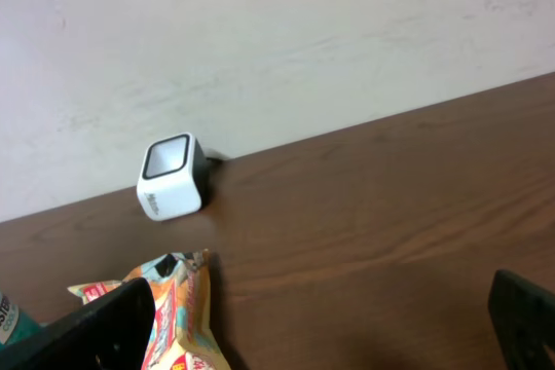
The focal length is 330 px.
<question>If you ran np.fliplr on the photo, which side would the yellow snack bag near (x=181, y=348) appear on, left or right?</question>
<answer>right</answer>
<question>If the blue bottle near (x=12, y=325) were slid left in the camera's view with the gripper held still, would the two get closer?</question>
<answer>no</answer>
<question>If someone slid the blue bottle near (x=12, y=325) farther out on the gripper's same side, would it move right or left as seen by the camera?</question>
<answer>left</answer>
